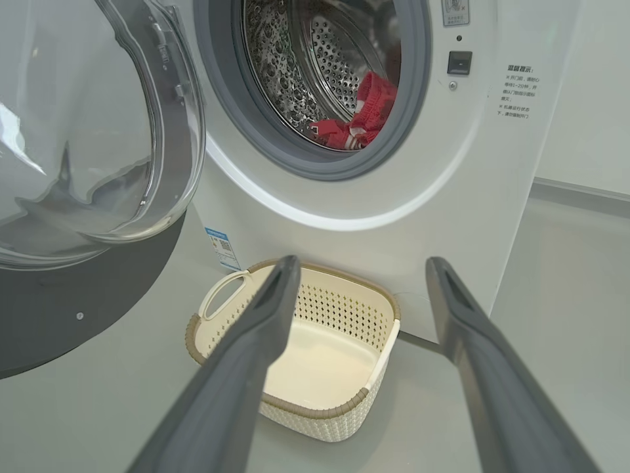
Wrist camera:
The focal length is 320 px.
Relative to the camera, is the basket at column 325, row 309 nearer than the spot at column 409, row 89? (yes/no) No
